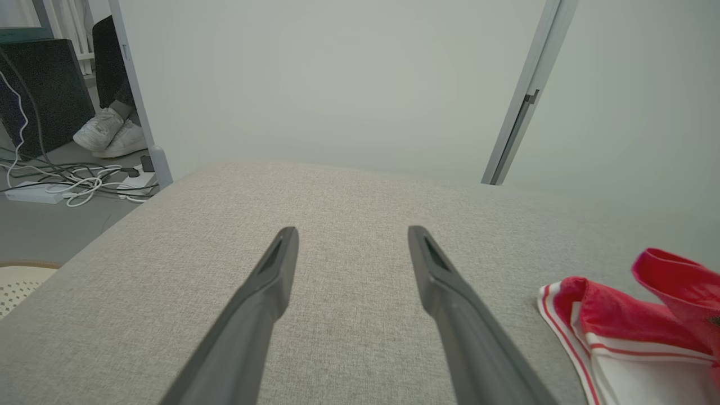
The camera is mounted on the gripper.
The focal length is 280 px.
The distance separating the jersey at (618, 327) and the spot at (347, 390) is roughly 8.4 inches.
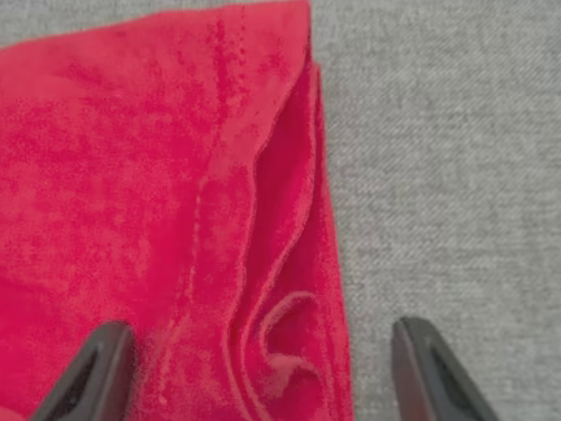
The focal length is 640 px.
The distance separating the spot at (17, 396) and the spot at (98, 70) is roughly 2.3 inches.
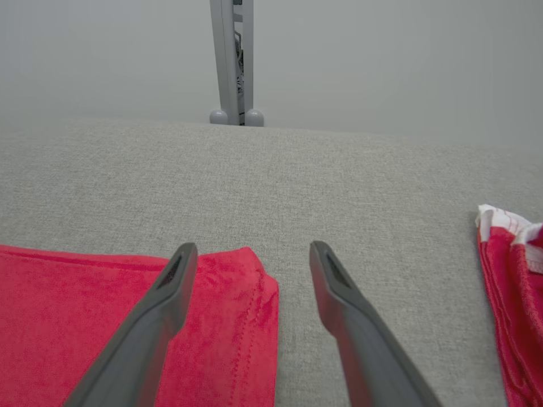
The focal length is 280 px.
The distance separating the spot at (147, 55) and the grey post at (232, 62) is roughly 6.0 inches.
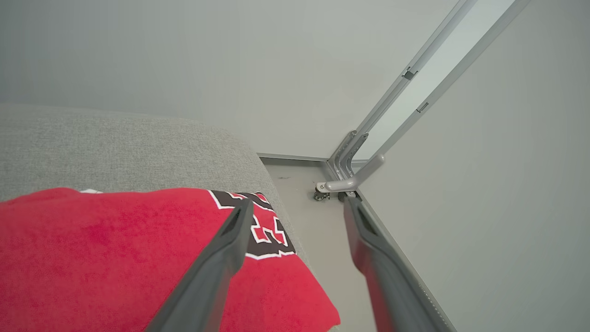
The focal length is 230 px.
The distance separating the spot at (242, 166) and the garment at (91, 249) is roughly 6.9 inches.
